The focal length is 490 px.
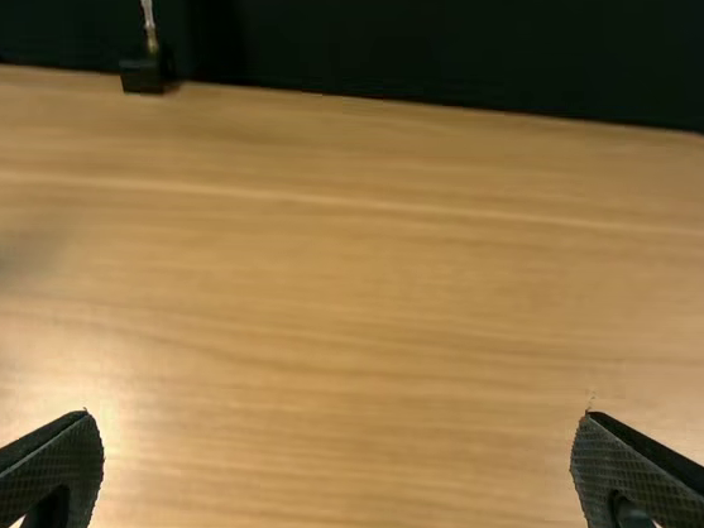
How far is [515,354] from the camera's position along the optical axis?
0.309 meters

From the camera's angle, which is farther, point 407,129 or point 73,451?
point 407,129

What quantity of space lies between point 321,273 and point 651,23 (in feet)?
1.886

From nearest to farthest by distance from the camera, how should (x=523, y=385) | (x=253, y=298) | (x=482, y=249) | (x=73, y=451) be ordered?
(x=73, y=451) < (x=523, y=385) < (x=253, y=298) < (x=482, y=249)

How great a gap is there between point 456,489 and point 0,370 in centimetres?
24.8

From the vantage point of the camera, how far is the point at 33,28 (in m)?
0.571

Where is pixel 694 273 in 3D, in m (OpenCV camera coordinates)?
(0.271, 0.007, 0.394)

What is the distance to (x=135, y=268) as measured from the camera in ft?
1.086

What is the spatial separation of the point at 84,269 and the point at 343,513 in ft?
0.761

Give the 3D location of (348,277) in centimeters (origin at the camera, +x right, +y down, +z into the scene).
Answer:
(-0.3, 0.9, 34.7)

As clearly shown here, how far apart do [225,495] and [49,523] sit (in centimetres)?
15.6

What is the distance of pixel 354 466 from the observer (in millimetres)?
242

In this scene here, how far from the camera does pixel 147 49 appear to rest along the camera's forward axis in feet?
1.833

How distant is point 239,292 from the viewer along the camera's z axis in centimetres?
32.4

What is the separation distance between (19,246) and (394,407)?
0.280 metres

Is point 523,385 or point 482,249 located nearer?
point 523,385

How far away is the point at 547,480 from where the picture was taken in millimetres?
248

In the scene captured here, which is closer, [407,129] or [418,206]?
[418,206]

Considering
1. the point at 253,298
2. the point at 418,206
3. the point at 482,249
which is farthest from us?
the point at 418,206

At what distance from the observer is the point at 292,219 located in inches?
15.47

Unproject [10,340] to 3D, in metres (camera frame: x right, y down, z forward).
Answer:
(-0.197, 0.044, 0.275)

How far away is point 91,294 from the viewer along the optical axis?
308 mm

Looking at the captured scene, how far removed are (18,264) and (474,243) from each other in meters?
0.331
